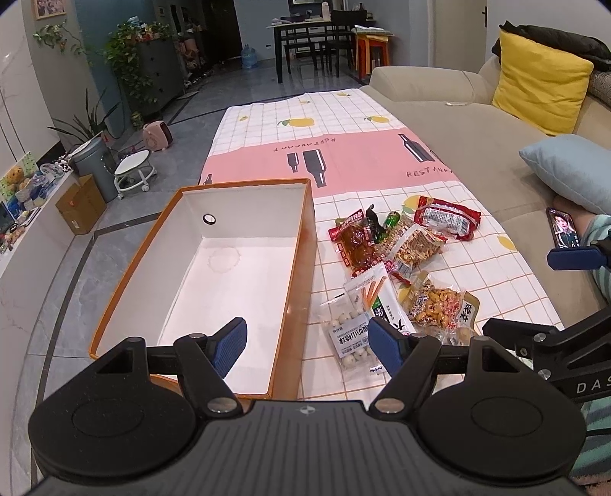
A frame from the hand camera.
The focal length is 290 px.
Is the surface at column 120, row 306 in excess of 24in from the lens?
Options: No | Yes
No
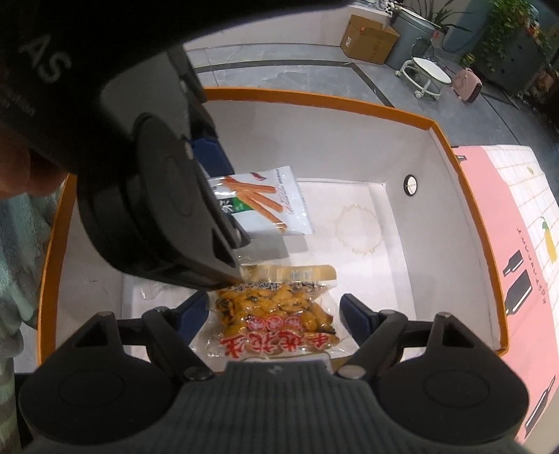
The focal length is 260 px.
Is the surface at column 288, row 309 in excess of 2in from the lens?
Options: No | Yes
Yes
